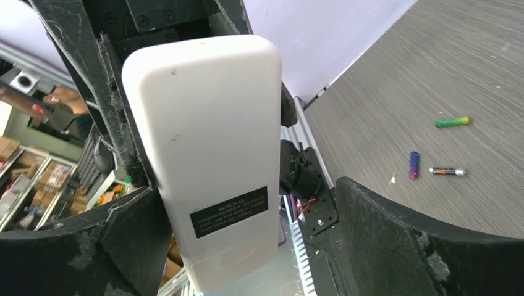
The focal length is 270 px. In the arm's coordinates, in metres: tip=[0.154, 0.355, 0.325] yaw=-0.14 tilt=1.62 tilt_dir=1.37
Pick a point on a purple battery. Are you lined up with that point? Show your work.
Purple battery: at (413, 156)
Where the gripper would land if it went straight down: (257, 179)
Offset right in the picture ≈ 0.018 m
Offset up in the picture ≈ 0.183 m
Picture right, in the arm's axes = (cos(yaw), sin(yaw)) = (cos(-0.14), sin(-0.14)) = (0.990, -0.140)
Picture up, in the arm's axes = (-sin(yaw), cos(yaw)) = (0.140, 0.990)
Move = offset right × picture right + offset up × picture up = 0.018 × (0.990, -0.140) + 0.183 × (0.140, 0.990) = (0.043, 0.179) m
Target = tip + move = (0.154, 0.355) + (0.043, 0.179) = (0.197, 0.534) m
Distance to move = √(0.043² + 0.179²) = 0.184 m
Lined up (within 0.02 m)? 0.184 ≥ 0.02, so no
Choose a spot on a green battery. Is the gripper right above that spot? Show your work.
Green battery: at (446, 123)
Where the gripper would land if it went straight down: (257, 179)
Offset right in the picture ≈ 0.080 m
Offset up in the picture ≈ 0.209 m
Picture right, in the arm's axes = (cos(yaw), sin(yaw)) = (cos(-0.14), sin(-0.14)) = (0.990, -0.140)
Picture up, in the arm's axes = (-sin(yaw), cos(yaw)) = (0.140, 0.990)
Move = offset right × picture right + offset up × picture up = 0.080 × (0.990, -0.140) + 0.209 × (0.140, 0.990) = (0.108, 0.196) m
Target = tip + move = (0.154, 0.355) + (0.108, 0.196) = (0.262, 0.551) m
Distance to move = √(0.108² + 0.196²) = 0.224 m
Lined up (within 0.02 m)? 0.224 ≥ 0.02, so no
